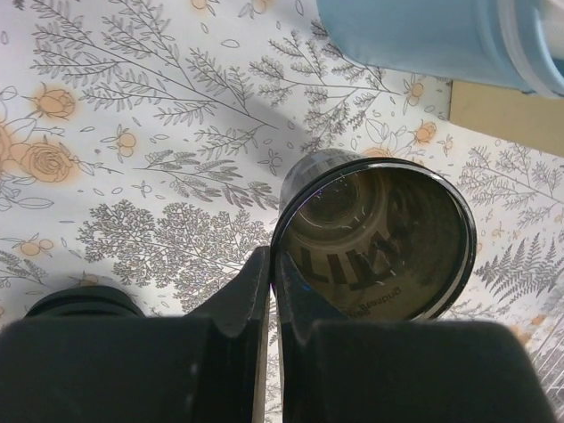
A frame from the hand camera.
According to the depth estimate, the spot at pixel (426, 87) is 0.279 meters from the camera.
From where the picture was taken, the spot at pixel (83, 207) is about 0.241 meters away.
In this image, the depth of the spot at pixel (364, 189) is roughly 0.201 meters.
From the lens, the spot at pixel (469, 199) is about 0.347 meters away.
